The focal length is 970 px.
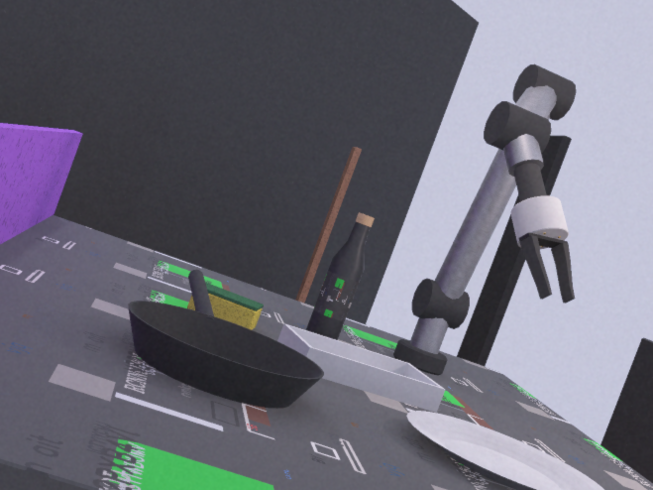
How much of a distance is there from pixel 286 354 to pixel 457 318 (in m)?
0.643

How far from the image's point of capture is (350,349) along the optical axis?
1495 mm

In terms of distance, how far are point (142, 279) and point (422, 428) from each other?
25.03 inches

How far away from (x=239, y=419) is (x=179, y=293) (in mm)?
679

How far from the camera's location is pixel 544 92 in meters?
1.644

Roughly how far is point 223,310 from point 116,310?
242mm

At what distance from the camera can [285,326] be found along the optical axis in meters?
1.450

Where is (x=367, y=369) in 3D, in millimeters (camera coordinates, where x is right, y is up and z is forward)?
(57, -175, 1364)

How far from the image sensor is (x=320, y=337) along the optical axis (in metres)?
1.477

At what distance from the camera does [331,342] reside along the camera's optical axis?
1.483m

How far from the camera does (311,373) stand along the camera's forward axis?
1.153 meters

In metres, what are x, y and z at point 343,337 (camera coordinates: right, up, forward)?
(0.032, -0.174, 1.819)

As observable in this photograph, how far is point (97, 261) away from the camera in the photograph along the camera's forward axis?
1636mm

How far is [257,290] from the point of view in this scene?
204.8 cm

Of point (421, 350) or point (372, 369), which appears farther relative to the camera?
point (421, 350)

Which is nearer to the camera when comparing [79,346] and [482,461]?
[79,346]

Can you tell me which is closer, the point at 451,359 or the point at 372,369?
the point at 372,369
